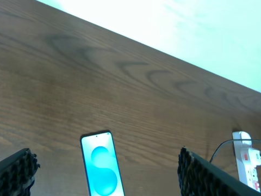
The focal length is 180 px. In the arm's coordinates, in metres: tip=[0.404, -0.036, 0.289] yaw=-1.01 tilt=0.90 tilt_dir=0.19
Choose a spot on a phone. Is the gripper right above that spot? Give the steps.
Phone: at (107, 156)
Where the gripper would land: (46, 163)
Error right in the picture ≈ 0.126 m
Error up in the picture ≈ 0.018 m
Picture right, in the arm's axes = (cos(yaw), sin(yaw)) = (cos(-1.01), sin(-1.01)) = (0.532, -0.847)
Picture up, in the arm's axes = (-sin(yaw), cos(yaw)) = (0.847, 0.532)
Move = error right × picture right + error up × picture up = 0.126 × (0.532, -0.847) + 0.018 × (0.847, 0.532) = (0.082, -0.097) m
Goal = tip + move = (0.404, -0.036) + (0.082, -0.097) = (0.486, -0.133) m
Length of the move = √(0.082² + (-0.097)²) = 0.127 m
Lined up (within 0.02 m)? 0.127 ≥ 0.02, so no
